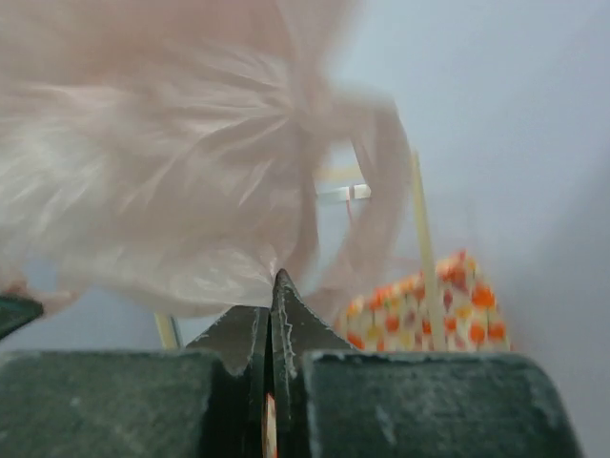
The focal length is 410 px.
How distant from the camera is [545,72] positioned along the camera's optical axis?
62.6 centimetres

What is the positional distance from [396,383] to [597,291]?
0.736 meters

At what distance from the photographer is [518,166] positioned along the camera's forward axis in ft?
2.124

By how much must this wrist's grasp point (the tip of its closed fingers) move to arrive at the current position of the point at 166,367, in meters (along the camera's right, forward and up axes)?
(0.002, -0.117, 0.006)

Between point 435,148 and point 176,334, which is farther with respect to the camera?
point 176,334

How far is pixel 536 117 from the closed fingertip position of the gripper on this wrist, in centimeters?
62.9

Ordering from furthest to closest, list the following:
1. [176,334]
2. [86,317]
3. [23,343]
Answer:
[176,334] → [86,317] → [23,343]

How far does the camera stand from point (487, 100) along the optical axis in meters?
0.670

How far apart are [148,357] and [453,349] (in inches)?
28.00

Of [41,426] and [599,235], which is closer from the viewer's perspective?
[41,426]

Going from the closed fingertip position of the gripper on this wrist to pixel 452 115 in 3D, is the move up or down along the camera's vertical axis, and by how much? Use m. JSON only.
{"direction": "up", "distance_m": 0.205}

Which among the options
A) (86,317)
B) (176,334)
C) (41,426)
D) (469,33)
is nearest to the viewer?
(41,426)

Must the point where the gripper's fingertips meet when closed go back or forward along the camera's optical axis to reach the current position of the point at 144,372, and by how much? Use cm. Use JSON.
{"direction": "back", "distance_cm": 11.8}

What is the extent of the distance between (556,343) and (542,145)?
309 millimetres

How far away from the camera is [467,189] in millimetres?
694

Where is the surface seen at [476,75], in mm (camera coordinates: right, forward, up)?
(271, 675, 244)

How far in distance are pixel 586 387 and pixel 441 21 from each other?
626mm

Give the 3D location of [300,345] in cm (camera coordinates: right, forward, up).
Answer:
(-0.1, 7.9, -2.2)

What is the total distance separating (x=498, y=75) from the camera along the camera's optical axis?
659 millimetres

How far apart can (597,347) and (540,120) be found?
35.2 cm

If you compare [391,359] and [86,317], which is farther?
[86,317]

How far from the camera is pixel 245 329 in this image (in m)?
0.088

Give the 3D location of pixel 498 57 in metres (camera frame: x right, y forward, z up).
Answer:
(0.297, 0.657, 0.265)

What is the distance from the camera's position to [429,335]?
2.226ft

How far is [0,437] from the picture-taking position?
28mm

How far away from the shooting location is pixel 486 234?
689 millimetres
